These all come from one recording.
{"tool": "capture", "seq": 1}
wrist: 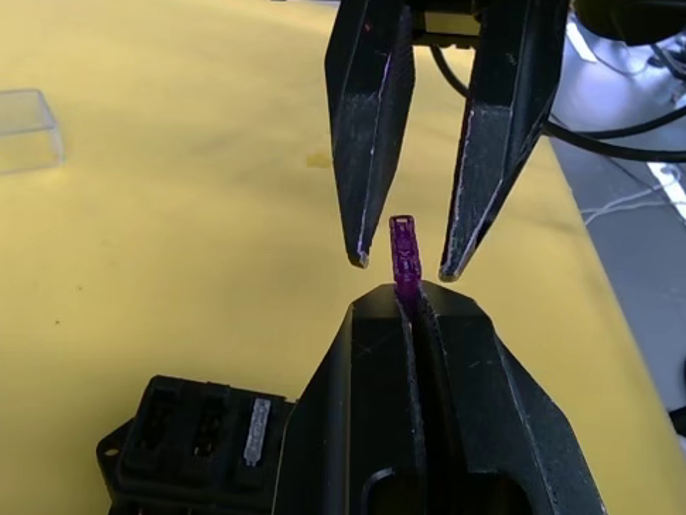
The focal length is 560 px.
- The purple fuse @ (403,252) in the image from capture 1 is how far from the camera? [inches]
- I'd say 3.6 inches.
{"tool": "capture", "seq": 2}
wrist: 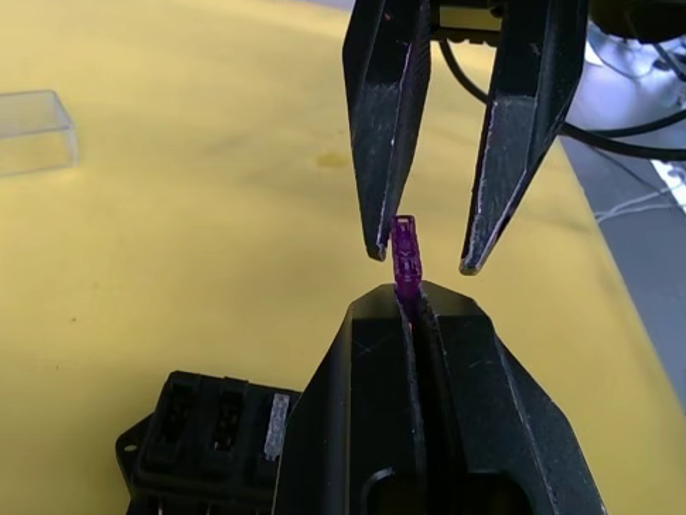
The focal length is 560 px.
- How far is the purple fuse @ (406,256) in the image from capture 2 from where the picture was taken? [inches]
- That's 3.5 inches.
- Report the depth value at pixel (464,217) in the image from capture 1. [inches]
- Close to 3.7 inches.
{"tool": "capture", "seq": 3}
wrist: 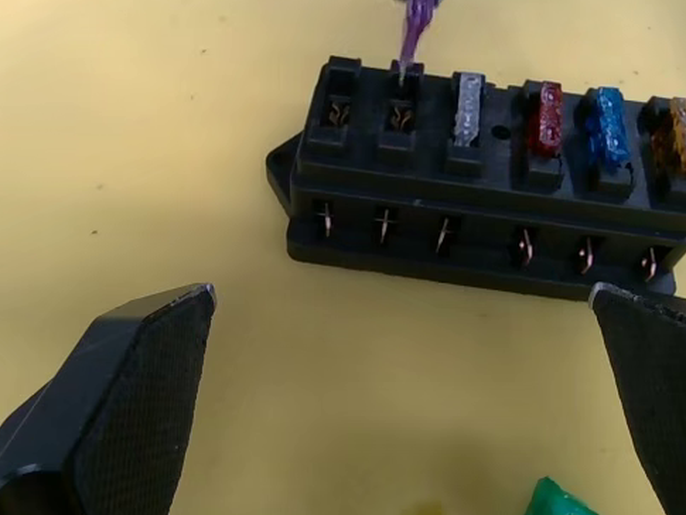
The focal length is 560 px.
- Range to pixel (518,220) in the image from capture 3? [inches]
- Pixel (518,220) in the image from capture 3 sits about 4.8 inches away.
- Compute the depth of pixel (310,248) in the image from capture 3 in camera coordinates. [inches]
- Approximately 5.3 inches.
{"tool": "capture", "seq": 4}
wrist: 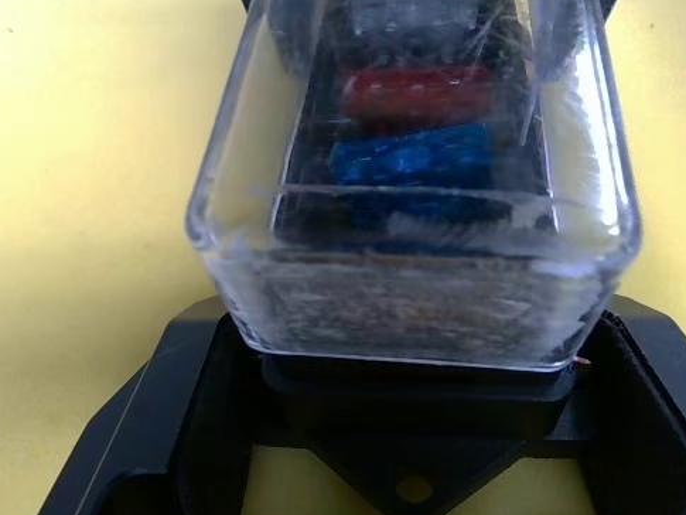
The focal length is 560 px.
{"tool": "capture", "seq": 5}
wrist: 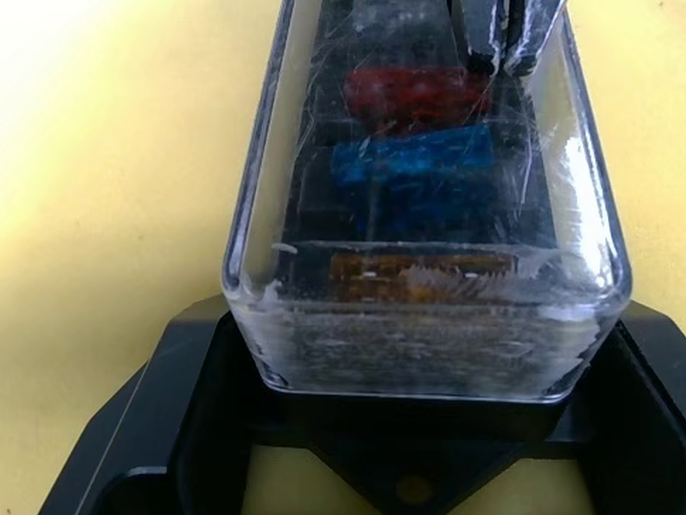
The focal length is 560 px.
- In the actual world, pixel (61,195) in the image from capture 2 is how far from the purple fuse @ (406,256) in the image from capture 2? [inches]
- Close to 8.5 inches.
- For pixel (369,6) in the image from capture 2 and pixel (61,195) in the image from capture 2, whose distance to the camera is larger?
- Pixel (61,195) in the image from capture 2 is further.
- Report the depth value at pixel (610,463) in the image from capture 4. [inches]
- 2.8 inches, roughly.
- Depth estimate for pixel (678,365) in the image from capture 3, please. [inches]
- About 2.9 inches from the camera.
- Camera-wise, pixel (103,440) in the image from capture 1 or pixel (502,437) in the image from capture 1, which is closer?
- That's pixel (502,437) in the image from capture 1.
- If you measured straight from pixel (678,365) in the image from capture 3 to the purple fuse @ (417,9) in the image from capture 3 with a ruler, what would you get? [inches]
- roughly 3.0 inches
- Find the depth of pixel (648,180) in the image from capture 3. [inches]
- That's 4.8 inches.
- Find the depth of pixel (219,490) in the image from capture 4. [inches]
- Estimated at 2.7 inches.
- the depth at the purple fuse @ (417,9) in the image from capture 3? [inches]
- It's roughly 4.2 inches from the lens.
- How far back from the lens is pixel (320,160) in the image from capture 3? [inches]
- 4.8 inches, roughly.
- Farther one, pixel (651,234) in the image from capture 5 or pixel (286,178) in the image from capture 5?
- Pixel (651,234) in the image from capture 5 is further.
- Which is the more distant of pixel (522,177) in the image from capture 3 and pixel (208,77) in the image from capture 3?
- Pixel (208,77) in the image from capture 3.
